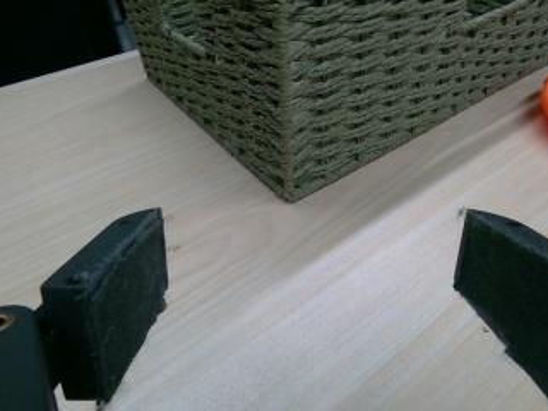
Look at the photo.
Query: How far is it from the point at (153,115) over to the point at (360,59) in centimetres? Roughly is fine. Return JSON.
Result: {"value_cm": 20}
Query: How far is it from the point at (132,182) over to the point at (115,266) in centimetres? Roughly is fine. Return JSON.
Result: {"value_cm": 21}
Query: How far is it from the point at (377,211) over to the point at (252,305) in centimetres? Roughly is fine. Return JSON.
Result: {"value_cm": 10}
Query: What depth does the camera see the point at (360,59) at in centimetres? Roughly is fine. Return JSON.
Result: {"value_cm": 21}
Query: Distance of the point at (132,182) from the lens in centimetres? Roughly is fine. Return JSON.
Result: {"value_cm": 27}
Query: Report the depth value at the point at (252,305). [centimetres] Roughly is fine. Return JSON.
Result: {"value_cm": 19}
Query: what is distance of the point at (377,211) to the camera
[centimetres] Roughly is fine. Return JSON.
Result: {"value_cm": 23}
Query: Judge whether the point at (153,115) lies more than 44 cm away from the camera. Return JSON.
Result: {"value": false}
